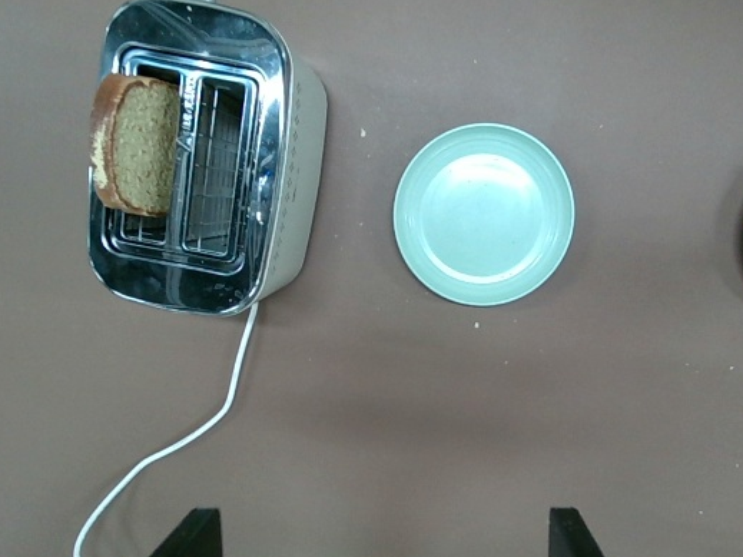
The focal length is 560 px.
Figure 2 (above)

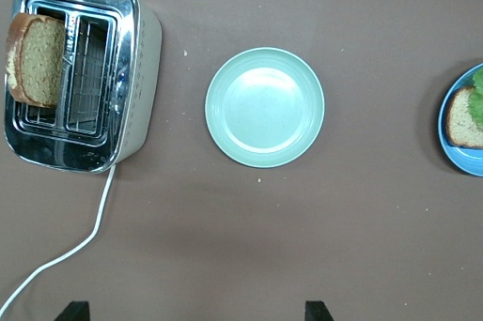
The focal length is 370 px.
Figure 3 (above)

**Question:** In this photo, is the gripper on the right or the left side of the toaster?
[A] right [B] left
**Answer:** [A] right

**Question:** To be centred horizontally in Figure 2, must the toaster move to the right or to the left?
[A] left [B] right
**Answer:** [B] right

